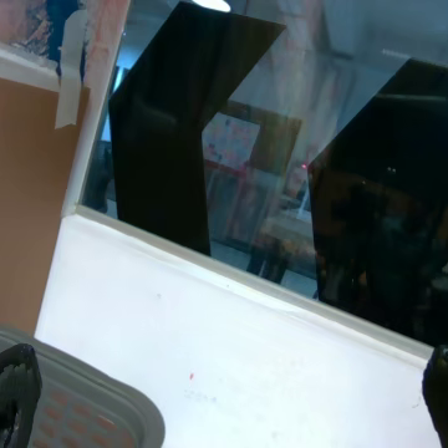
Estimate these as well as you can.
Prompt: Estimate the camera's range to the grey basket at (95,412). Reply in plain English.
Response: 46.6cm from the camera.

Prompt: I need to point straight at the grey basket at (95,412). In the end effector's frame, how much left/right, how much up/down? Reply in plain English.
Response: Shift 15.6cm to the left and 32.9cm down.

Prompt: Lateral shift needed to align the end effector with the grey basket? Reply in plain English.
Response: Estimate: 15.6cm to the left.

